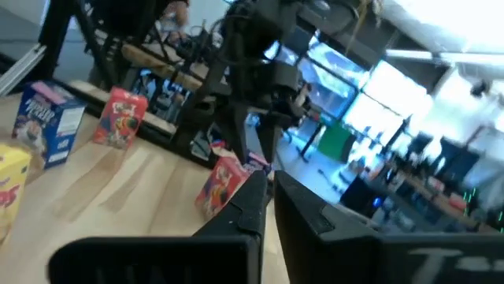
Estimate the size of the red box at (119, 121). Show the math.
Actual span ≈ 12.6 cm
Edge pixels: (110, 145), (131, 93)
Span in the image = √((131 - 110)² + (145 - 93)²) = 56 px
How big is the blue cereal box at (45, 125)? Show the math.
Actual span ≈ 11.2 cm
Edge pixels: (36, 154), (58, 86)
Span in the image = √((58 - 36)² + (154 - 86)²) = 71 px
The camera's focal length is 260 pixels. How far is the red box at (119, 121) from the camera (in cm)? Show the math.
Distance from the camera = focal length × actual span / span in the image = 260 × 12.6 / 56 = 58.5 cm
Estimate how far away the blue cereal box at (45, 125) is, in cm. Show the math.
Distance from the camera = focal length × actual span / span in the image = 260 × 11.2 / 71 = 41.0 cm
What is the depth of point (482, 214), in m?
2.688
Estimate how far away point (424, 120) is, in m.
4.254
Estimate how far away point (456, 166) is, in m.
3.356
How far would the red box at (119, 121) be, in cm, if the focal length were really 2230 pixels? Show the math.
Distance from the camera = focal length × actual span / span in the image = 2230 × 12.6 / 56 = 501.8 cm
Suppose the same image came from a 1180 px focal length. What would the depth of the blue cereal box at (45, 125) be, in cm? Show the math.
Distance from the camera = focal length × actual span / span in the image = 1180 × 11.2 / 71 = 186.1 cm
